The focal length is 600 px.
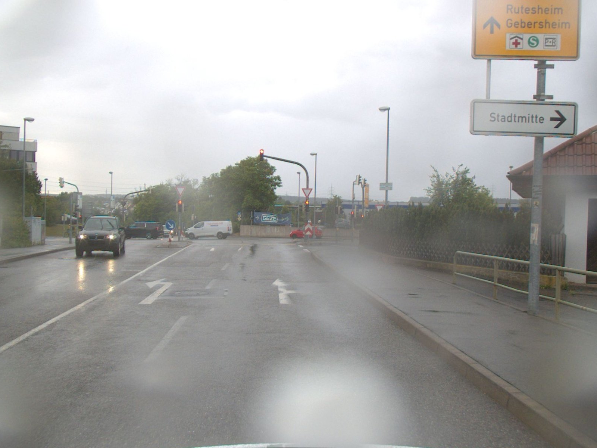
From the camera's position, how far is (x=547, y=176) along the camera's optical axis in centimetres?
1580

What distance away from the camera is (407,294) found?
451 inches

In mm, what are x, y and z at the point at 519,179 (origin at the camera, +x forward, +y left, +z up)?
(16140, -5852, 1141)

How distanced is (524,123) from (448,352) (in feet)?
13.3

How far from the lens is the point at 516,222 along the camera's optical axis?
589 inches

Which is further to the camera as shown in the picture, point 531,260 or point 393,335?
point 531,260

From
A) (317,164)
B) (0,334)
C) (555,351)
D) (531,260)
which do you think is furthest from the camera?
(317,164)

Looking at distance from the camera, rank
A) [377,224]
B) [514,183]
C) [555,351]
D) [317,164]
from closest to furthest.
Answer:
[555,351] → [514,183] → [377,224] → [317,164]

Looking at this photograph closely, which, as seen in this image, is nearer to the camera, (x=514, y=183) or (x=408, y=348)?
(x=408, y=348)

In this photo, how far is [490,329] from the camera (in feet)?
26.5

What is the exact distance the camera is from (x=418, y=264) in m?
18.2

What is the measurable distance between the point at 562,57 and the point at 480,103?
136 cm

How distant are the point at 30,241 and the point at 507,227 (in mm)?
27534

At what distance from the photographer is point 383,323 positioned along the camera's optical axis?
9059 millimetres

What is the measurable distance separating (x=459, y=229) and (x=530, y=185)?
2.32 m

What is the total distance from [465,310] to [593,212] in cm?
842

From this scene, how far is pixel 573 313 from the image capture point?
10060 millimetres

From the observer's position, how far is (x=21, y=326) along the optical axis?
8.51 meters

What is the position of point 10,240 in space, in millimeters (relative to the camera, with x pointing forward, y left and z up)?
(30611, 14817, -822)

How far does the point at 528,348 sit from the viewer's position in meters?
6.77

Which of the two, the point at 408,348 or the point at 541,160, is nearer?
the point at 408,348

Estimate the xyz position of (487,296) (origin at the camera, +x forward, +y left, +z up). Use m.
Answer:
(11.29, -3.50, -1.28)

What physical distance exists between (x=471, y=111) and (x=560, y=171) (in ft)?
26.0
